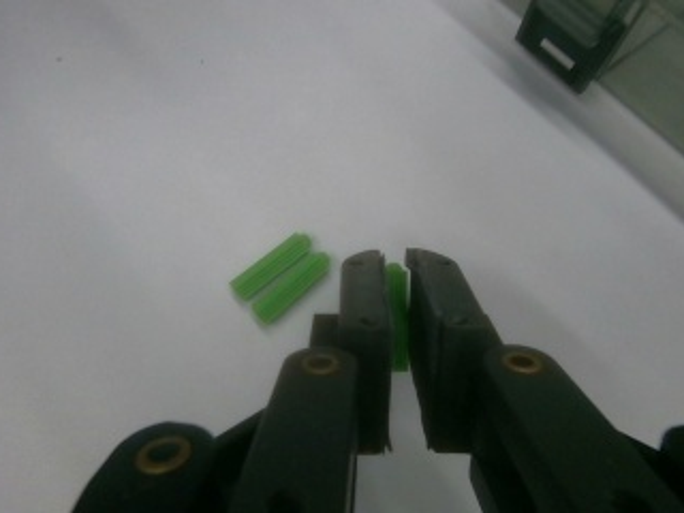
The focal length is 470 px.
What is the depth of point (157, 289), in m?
0.13
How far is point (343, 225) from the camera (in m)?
0.14
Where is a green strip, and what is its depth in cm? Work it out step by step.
Position in the image: (287, 253)
Opposite edges: (236, 293), (306, 238)
Size in the image = √((306 - 236)² + (293 - 238)²) = 89 px
Actual size ≈ 2.5 cm
Distance = focal length · actual size / size in the image = 470 · 2.5 / 89 = 13.2 cm
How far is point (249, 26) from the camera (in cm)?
16.0
